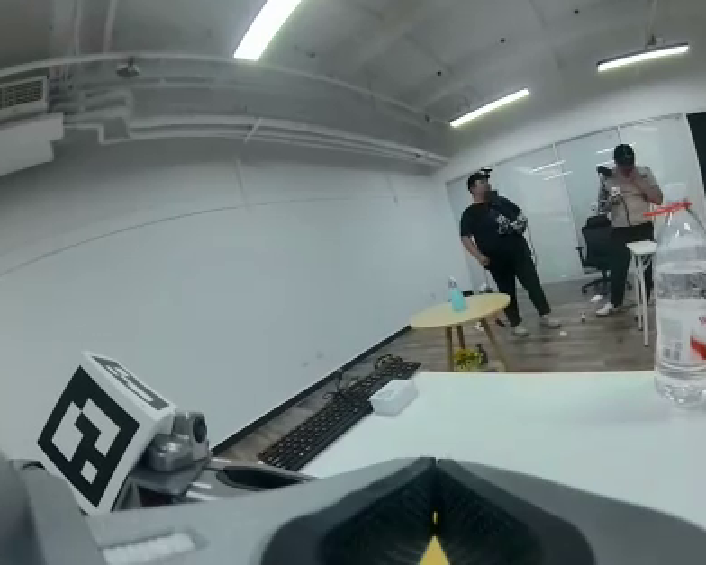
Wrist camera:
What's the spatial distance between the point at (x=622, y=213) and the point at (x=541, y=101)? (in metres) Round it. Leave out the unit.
3.1
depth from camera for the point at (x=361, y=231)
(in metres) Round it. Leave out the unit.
3.8
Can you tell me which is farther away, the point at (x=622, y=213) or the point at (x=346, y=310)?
point at (x=346, y=310)
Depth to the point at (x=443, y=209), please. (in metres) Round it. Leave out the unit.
5.1
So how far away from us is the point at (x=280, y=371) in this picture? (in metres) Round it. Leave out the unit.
2.8
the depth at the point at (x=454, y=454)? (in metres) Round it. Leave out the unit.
0.3
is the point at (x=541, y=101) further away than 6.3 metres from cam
no
